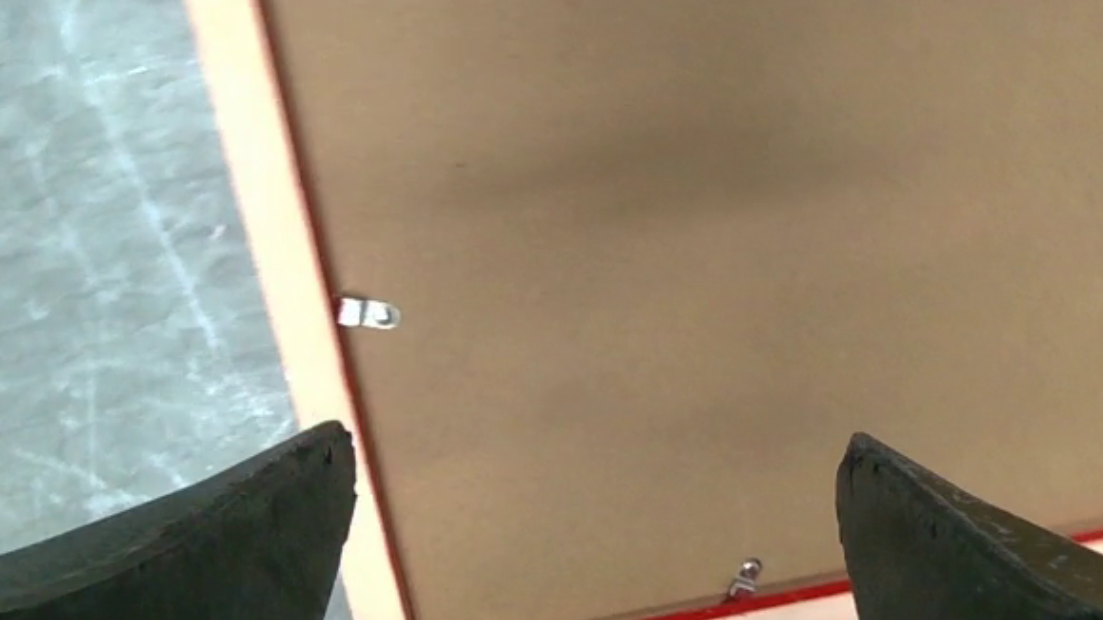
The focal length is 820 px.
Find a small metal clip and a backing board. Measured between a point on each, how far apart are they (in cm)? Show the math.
Small metal clip: pixel (360, 312), depth ≈ 24.5 cm
Backing board: pixel (930, 166), depth ≈ 25.9 cm
Offset across the image ≈ 18.2 cm
Depth offset = 25.9 − 24.5 = 1.4 cm
Distance = √(offset across the image² + depth offset²) = √(18.2² + 1.4²) = 18.3 cm
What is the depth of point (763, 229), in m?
0.26
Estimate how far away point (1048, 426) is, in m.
0.30
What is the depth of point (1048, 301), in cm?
28.3
